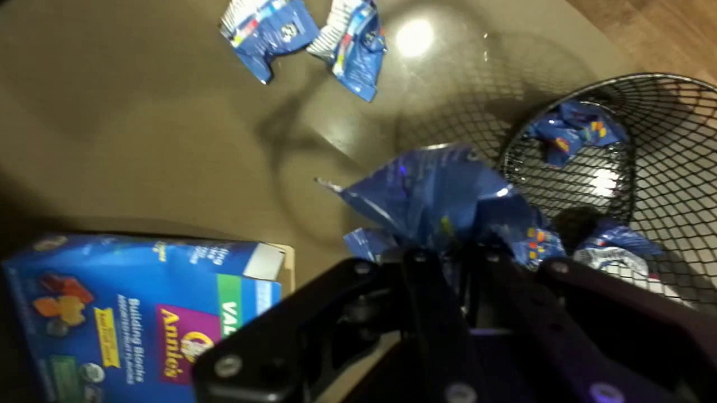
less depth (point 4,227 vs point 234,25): point 234,25
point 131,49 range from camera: 0.374 metres
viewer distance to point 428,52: 0.346 metres
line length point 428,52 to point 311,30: 0.100 metres
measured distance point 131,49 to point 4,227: 0.252 metres
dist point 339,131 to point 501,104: 0.142 metres
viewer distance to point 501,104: 0.351 metres
